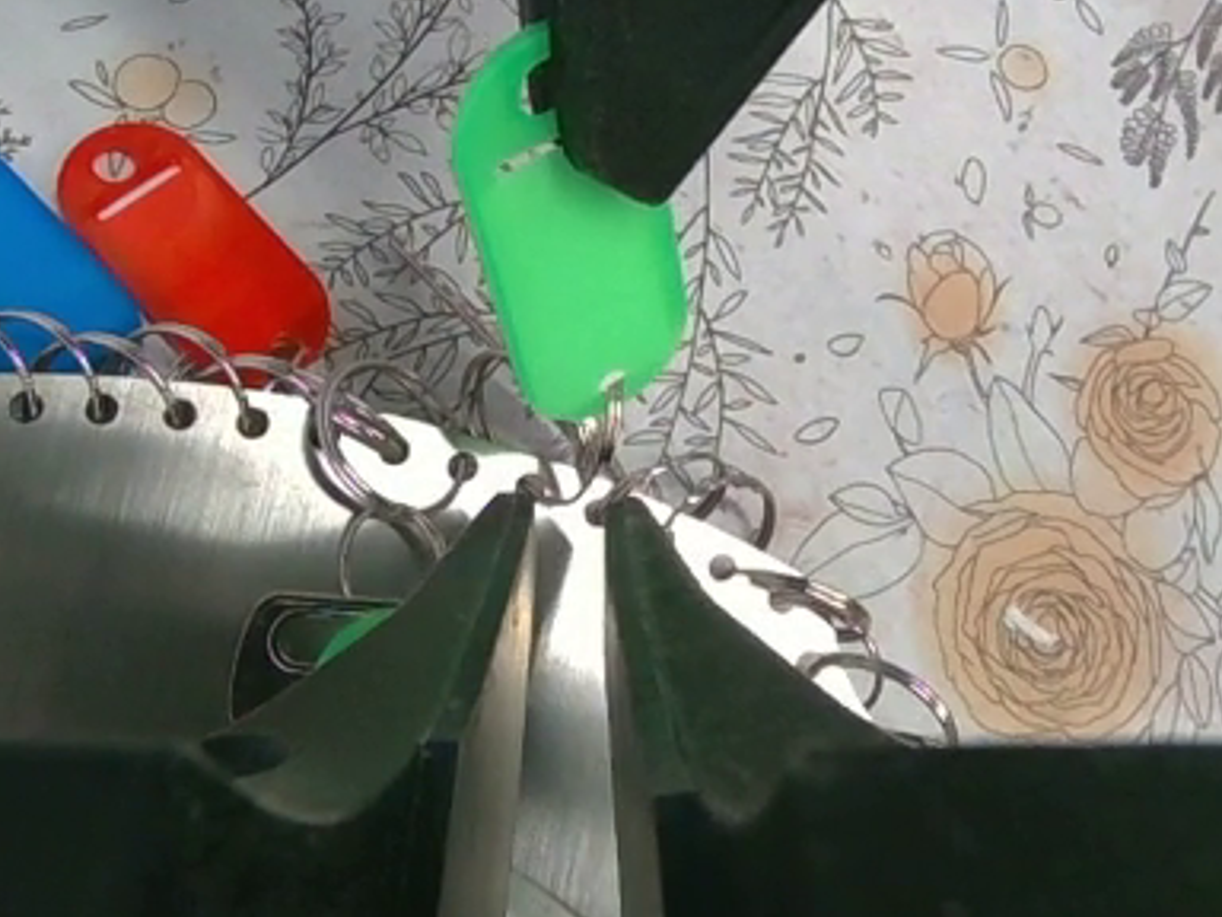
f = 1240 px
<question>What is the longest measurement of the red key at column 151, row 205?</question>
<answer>4.6 centimetres</answer>
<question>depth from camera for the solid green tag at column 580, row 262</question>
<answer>13.0 centimetres</answer>
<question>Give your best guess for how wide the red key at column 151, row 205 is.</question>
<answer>2.1 centimetres</answer>
